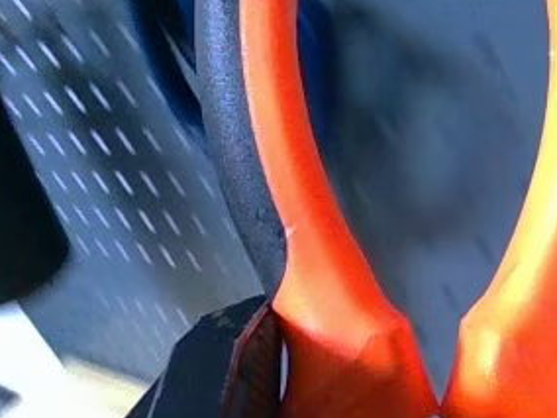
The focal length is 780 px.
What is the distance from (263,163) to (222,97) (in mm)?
10

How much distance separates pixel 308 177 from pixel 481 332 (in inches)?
1.06

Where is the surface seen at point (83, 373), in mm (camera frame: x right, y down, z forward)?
(-154, 133, 631)

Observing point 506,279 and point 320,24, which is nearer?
point 506,279

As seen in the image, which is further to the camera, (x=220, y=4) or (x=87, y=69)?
(x=87, y=69)

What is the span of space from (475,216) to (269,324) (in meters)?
0.177

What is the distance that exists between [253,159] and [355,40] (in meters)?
0.163

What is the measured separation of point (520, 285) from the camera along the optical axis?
0.085 m

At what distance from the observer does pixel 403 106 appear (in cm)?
24.8

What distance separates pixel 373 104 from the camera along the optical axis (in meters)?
0.257

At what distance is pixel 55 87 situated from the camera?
0.397 m

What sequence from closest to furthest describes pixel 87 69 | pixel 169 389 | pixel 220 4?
1. pixel 169 389
2. pixel 220 4
3. pixel 87 69

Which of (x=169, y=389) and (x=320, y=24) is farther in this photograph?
(x=320, y=24)

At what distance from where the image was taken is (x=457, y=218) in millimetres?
259

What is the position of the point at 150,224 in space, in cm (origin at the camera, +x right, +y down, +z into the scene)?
(-6.5, 0.9, 41.2)

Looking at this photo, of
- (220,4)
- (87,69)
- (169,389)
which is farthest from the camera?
(87,69)

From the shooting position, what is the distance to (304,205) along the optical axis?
9.0 cm

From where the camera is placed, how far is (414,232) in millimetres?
278

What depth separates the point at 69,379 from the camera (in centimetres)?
63.1

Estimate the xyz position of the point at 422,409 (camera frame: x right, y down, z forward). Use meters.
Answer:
(0.017, 0.023, 0.087)

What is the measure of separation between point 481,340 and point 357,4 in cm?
17.0

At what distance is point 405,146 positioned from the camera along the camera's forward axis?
25.7 centimetres

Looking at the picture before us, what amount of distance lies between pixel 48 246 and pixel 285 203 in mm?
313
